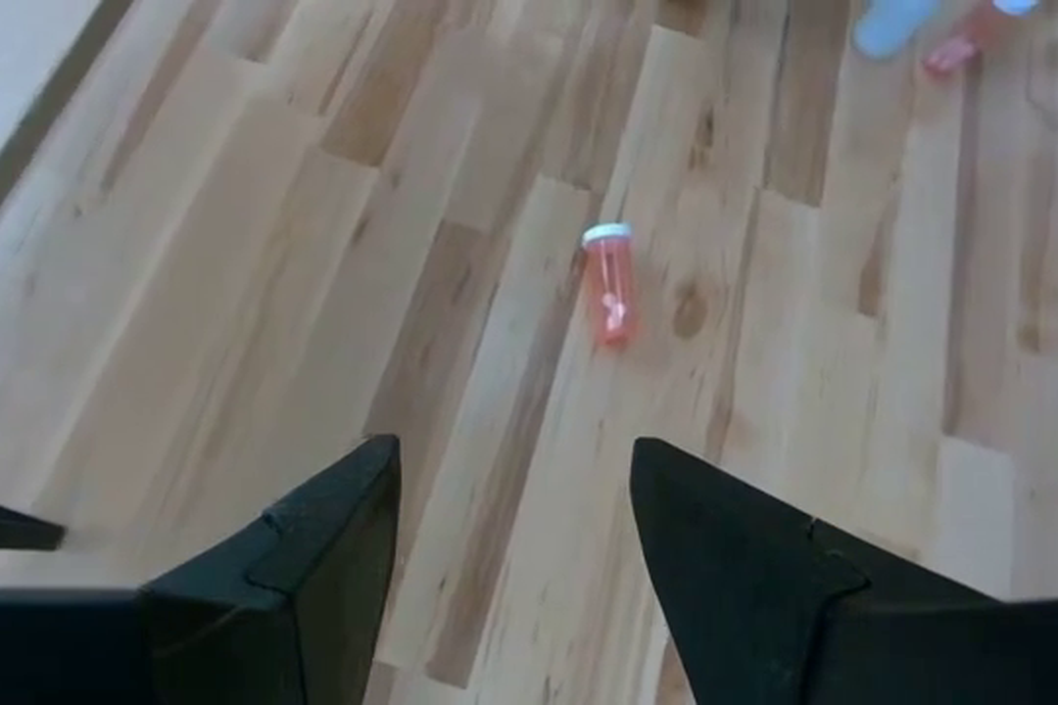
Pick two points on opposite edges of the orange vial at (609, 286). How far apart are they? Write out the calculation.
Actual span ≈ 6.6 cm
Edges: (606, 224), (612, 345)
Span in pixels = √((612 - 606)² + (345 - 224)²) = 121 px
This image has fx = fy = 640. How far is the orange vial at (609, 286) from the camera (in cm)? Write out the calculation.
Distance from the camera = focal length × actual span / span in pixels = 640 × 6.6 / 121 = 34.9 cm
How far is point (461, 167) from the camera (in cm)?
37.5
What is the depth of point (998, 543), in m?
0.339
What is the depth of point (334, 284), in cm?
34.4
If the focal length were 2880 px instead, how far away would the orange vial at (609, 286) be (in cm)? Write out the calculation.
Distance from the camera = focal length × actual span / span in pixels = 2880 × 6.6 / 121 = 157.1 cm
